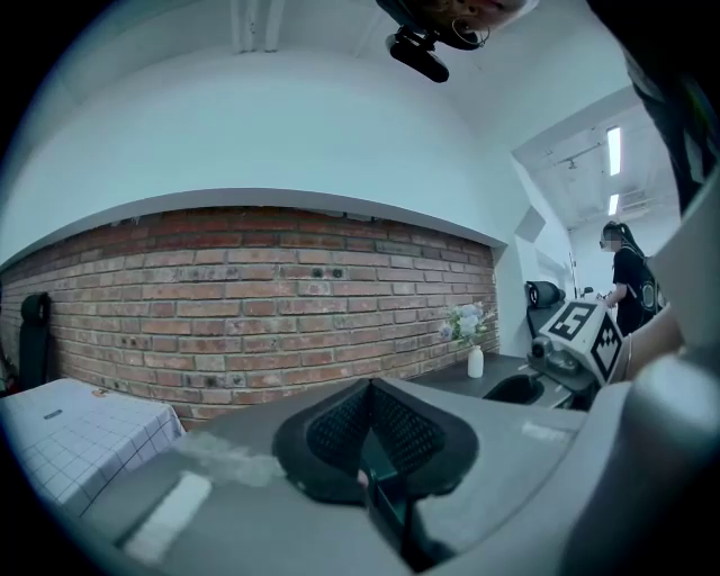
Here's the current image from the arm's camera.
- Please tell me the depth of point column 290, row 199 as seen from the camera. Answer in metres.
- 0.470 m.
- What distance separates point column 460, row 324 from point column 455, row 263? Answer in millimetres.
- 392 mm.
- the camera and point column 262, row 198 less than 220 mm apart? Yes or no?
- No.
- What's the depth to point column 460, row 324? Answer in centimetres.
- 56.4 cm.
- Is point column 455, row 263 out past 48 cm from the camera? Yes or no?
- Yes.
